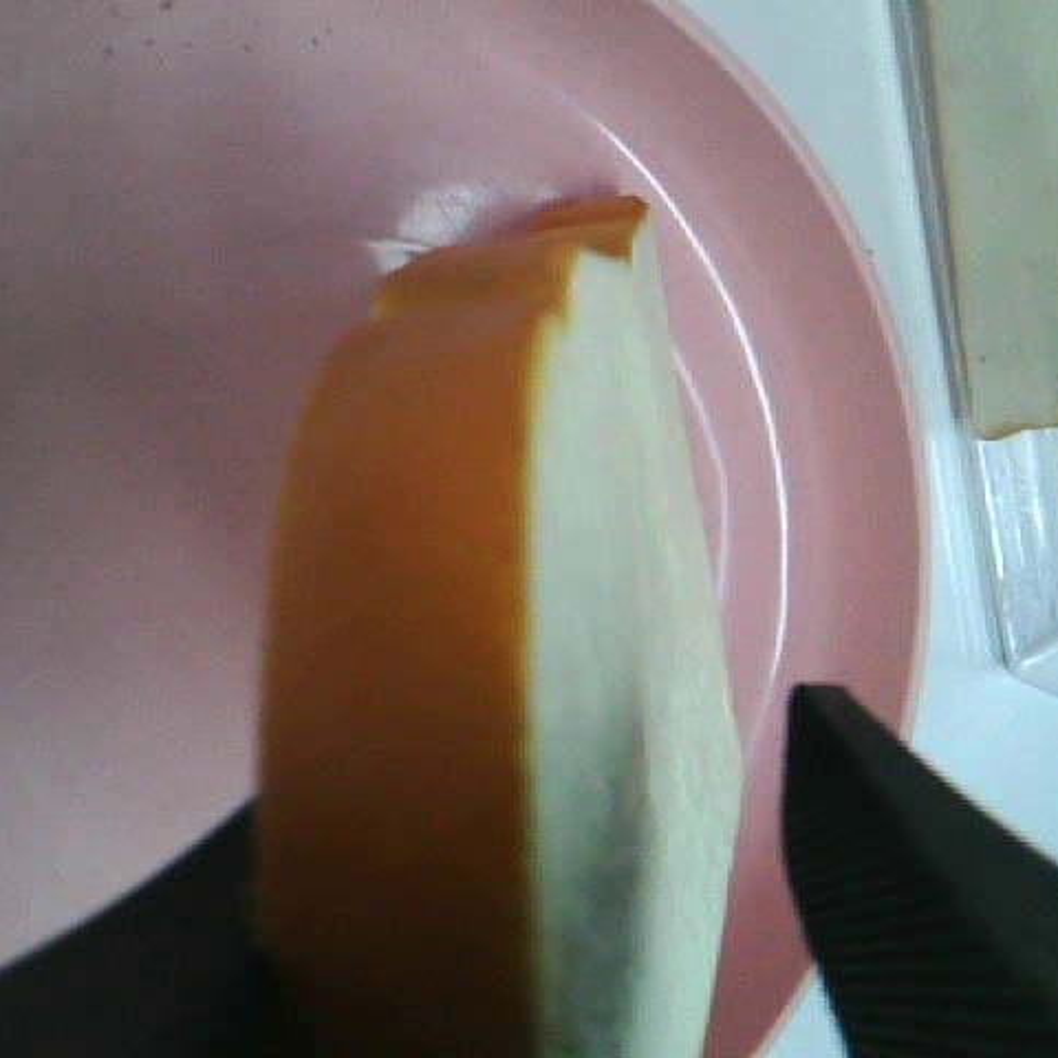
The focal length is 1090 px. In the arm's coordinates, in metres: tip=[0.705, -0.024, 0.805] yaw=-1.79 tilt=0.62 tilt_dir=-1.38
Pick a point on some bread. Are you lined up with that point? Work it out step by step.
Bread: pixel (501, 776)
Spot straight below the gripper: (365, 631)
Error right in the image ≈ -0.036 m (as if seen from straight overhead; perspective puts the point's pixel right of the landing spot)
Error up in the image ≈ 0.022 m (as if seen from straight overhead; perspective puts the point's pixel below the landing spot)
Image right, in the arm's axes = (cos(yaw), sin(yaw)) = (cos(-1.79), sin(-1.79)) = (-0.217, -0.976)
Image up, in the arm's axes = (-sin(yaw), cos(yaw)) = (0.976, -0.217)
Move = error right × image right + error up × image up = -0.036 × (-0.217, -0.976) + 0.022 × (0.976, -0.217) = (0.029, 0.030) m
Target = tip + move = (0.705, -0.024) + (0.029, 0.030) = (0.734, 0.006) m
Length of the move = √(0.029² + 0.030²) = 0.042 m
Lined up (within 0.02 m)? 0.042 ≥ 0.02, so no
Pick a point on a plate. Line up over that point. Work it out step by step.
Plate: pixel (153, 199)
Spot straight below the gripper: (365, 631)
Error right in the image ≈ -0.030 m
Error up in the image ≈ 0.064 m
Image right, in the arm's axes = (cos(yaw), sin(yaw)) = (cos(-1.79), sin(-1.79)) = (-0.217, -0.976)
Image up, in the arm's axes = (-sin(yaw), cos(yaw)) = (0.976, -0.217)
Move = error right × image right + error up × image up = -0.030 × (-0.217, -0.976) + 0.064 × (0.976, -0.217) = (0.069, 0.015) m
Target = tip + move = (0.705, -0.024) + (0.069, 0.015) = (0.774, -0.009) m
Length of the move = √(0.069² + 0.015²) = 0.071 m
Lined up before the move (within 0.02 m)? 0.071 ≥ 0.02, so no
